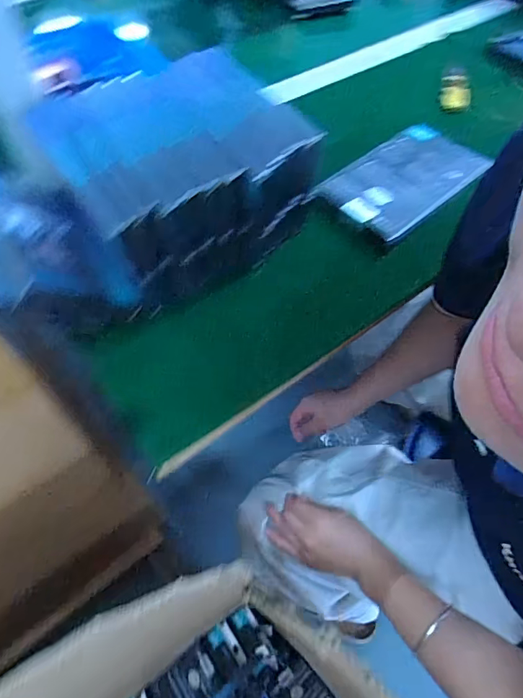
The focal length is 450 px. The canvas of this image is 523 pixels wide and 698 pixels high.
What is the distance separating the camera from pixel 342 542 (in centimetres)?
49.0

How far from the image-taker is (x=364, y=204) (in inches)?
16.83

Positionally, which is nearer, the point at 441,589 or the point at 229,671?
the point at 441,589

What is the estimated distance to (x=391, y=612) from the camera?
1.440ft

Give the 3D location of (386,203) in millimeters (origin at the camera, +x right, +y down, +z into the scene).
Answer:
(119, -140, 428)

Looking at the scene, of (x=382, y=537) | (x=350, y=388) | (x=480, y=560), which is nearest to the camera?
(x=480, y=560)

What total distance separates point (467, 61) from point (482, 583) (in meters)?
0.637

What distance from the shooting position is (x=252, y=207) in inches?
14.68

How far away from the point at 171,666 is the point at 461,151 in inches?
33.51

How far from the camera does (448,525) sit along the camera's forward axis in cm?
48.7

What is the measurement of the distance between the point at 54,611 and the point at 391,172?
86.5 cm

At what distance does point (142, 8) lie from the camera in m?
0.758

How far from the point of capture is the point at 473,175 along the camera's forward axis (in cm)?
44.7

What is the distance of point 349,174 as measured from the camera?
45.0cm

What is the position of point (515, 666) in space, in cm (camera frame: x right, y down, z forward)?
(21.0, 26.1, 36.8)

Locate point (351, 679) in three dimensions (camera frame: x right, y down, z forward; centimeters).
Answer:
(16.1, 59.4, 80.5)

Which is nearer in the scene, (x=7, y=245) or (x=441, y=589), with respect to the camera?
(x=7, y=245)

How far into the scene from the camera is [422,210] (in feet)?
1.392

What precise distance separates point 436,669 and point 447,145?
505 mm

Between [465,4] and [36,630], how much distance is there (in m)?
1.253

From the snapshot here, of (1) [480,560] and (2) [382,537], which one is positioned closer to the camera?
(1) [480,560]

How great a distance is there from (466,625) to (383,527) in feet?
0.414

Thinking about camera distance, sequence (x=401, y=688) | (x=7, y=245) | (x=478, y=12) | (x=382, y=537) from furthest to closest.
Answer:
(x=401, y=688)
(x=478, y=12)
(x=382, y=537)
(x=7, y=245)
